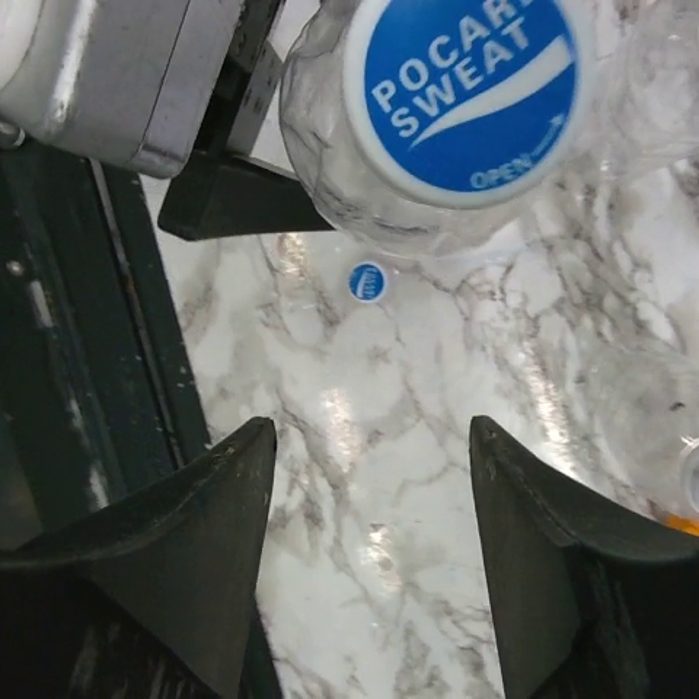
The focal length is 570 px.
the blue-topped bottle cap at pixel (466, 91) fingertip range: 4 in
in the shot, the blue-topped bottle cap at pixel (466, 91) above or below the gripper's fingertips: above
